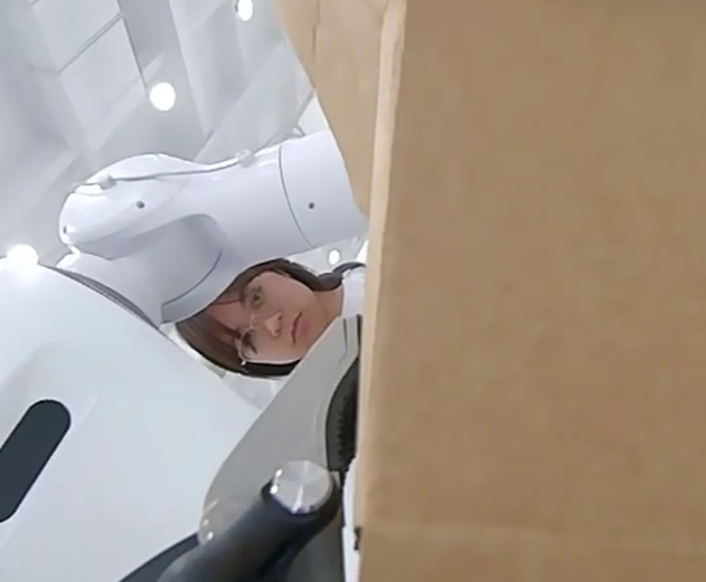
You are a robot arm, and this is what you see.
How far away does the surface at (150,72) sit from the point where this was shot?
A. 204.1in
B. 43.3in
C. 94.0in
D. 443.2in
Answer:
A. 204.1in
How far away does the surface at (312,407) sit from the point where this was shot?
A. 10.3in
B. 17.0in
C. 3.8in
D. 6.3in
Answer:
C. 3.8in
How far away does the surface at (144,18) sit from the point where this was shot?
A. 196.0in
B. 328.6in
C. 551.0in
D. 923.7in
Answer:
A. 196.0in
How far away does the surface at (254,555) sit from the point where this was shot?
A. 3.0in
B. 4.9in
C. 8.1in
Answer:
A. 3.0in
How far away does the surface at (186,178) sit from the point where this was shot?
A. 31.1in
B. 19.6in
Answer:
B. 19.6in
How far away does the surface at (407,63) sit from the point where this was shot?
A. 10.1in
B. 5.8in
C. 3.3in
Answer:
C. 3.3in
